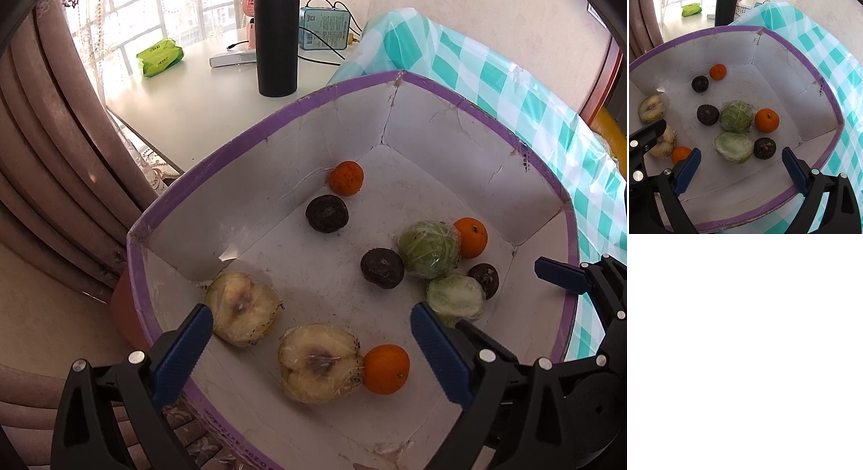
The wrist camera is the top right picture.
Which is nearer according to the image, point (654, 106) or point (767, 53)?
point (654, 106)

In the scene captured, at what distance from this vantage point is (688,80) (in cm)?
23.2

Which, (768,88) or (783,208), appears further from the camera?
(768,88)

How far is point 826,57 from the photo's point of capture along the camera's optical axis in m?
0.288

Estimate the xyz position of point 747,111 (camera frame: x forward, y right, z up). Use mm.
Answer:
(180, 3, 10)

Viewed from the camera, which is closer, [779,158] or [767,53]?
[779,158]

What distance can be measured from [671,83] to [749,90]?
185 mm

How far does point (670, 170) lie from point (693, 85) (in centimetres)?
18.9

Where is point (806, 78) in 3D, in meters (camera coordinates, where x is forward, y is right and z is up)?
(0.173, 0.111, 0.070)

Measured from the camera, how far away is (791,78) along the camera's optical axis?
202 millimetres

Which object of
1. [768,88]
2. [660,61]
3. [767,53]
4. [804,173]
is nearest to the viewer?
[804,173]

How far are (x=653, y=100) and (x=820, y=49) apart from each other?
520 mm

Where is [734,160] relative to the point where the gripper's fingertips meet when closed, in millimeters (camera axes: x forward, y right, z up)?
(18, -12, -22)

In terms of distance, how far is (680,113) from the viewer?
203 millimetres

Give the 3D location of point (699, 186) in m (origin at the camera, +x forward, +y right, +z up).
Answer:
(0.158, -0.083, -0.125)

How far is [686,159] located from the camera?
0.084m

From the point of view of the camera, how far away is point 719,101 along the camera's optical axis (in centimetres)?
22.7

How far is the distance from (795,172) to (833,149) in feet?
0.206

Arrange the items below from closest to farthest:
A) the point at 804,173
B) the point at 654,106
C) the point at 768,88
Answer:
the point at 804,173 → the point at 654,106 → the point at 768,88

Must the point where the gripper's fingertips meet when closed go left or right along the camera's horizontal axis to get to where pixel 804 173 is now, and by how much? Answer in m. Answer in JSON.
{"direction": "right", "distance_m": 0.049}

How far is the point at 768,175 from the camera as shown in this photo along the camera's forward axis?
0.148m

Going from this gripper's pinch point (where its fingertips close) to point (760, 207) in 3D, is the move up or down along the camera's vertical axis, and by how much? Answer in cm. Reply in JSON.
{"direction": "down", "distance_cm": 4.0}

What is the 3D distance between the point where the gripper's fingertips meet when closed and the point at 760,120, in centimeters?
7.7

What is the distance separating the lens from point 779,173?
13.6cm

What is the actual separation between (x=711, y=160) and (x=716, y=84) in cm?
16.6

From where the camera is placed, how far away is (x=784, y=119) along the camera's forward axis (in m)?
0.235

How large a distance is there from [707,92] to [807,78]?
20.7 centimetres
